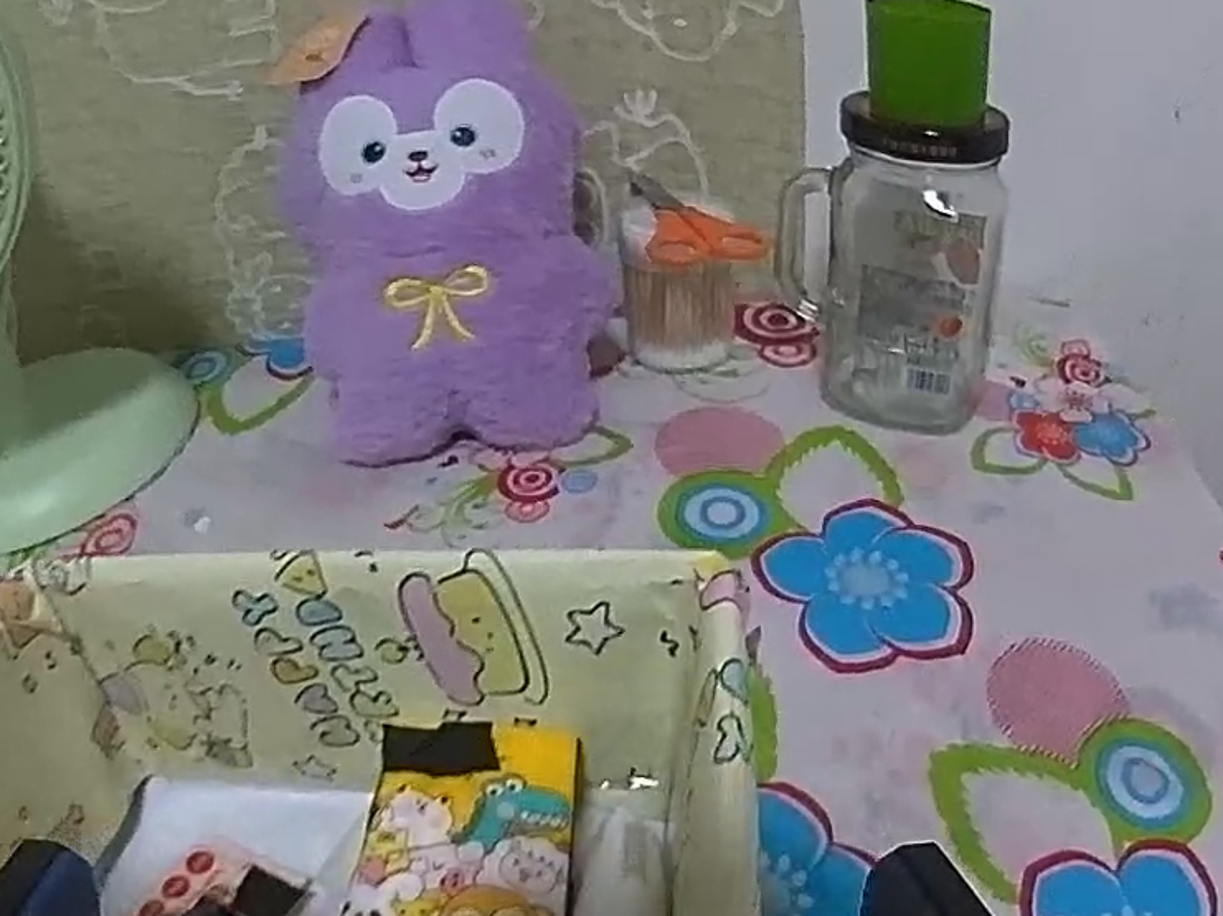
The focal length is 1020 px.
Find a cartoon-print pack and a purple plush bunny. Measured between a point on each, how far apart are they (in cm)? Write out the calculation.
Cartoon-print pack: at (471, 865), depth ≈ 22.4 cm
Purple plush bunny: at (446, 238), depth ≈ 40.6 cm
Difference across the image ≈ 20.6 cm
Depth difference = 40.6 − 22.4 = 18.2 cm
Total distance = √(difference across the image² + depth difference²) = √(20.6² + 18.2²) = 27.5 cm
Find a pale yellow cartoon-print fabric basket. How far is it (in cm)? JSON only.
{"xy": [718, 766], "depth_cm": 18.8}
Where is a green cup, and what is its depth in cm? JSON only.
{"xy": [930, 63], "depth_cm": 32.6}
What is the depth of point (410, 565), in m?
0.244
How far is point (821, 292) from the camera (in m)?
0.430
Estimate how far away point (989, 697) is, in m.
0.305
